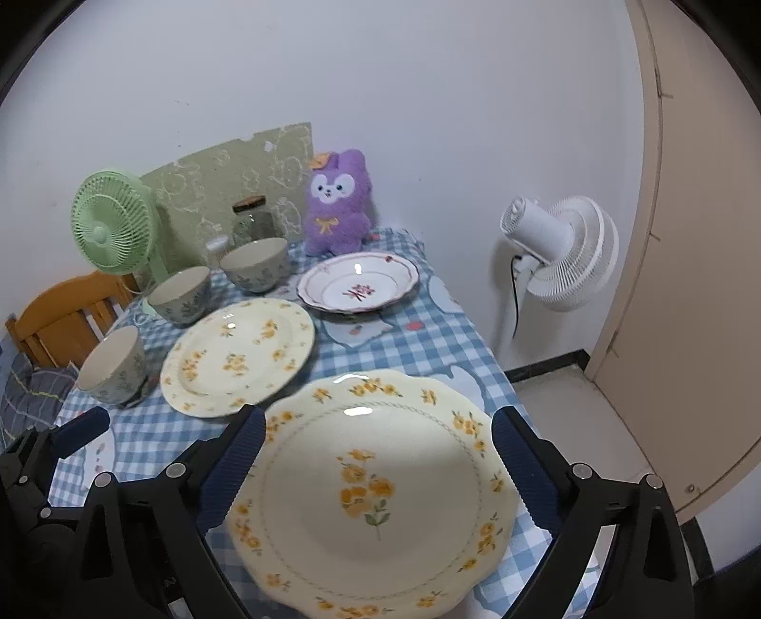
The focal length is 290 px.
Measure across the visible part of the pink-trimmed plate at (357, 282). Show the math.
Actual size: about 17.4 cm
Edges: (298, 293), (417, 272)
Apparent size = sqrt((417 - 298)^2 + (293 - 272)^2) = 121 px
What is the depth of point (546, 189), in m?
0.658
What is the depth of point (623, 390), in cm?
88.7
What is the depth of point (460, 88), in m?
0.483
